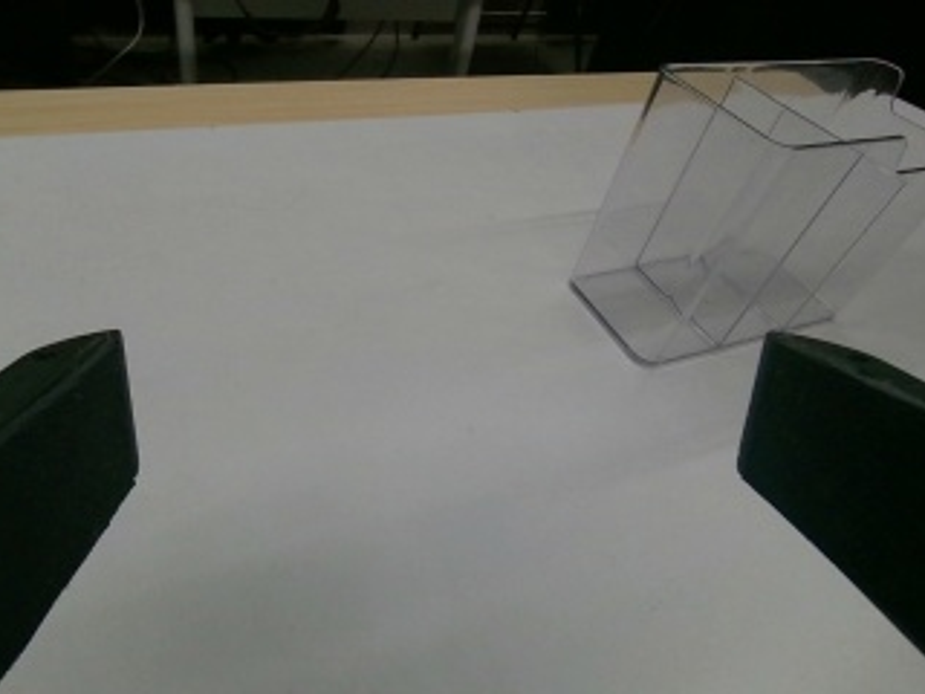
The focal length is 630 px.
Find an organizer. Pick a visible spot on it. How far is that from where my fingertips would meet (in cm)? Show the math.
Where the fingertips would meet: at (452, 358), depth ~ 11.2 cm
Organizer: at (755, 218), depth ~ 21.1 cm
Ahead = object depth - fingertip depth = 21.1 - 11.2 = 9.9 cm
Right of the fingertips ~ 11.2 cm
Down from the fingertips ~ -4.6 cm
Straight-line distance = sqrt(ahead**2 + right**2 + down**2) = sqrt(9.9**2 + 11.2**2 + (-4.6)**2) = 15.6 cm
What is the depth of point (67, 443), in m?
0.074
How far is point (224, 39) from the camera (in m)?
1.757
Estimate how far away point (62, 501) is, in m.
0.074
